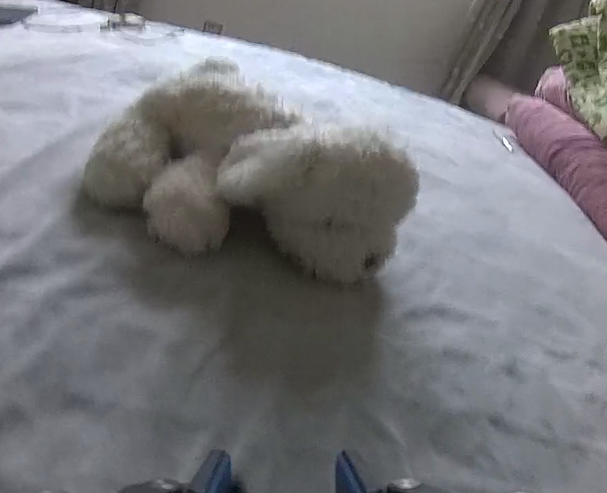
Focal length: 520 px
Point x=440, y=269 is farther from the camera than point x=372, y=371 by 6.3 inches.
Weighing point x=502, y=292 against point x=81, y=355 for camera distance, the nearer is point x=81, y=355.
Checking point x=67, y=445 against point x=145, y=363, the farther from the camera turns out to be point x=145, y=363.
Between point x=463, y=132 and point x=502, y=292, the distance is 27.9 inches.
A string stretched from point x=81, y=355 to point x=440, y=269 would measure 13.5 inches.
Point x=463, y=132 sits 43.7 inches from the camera.
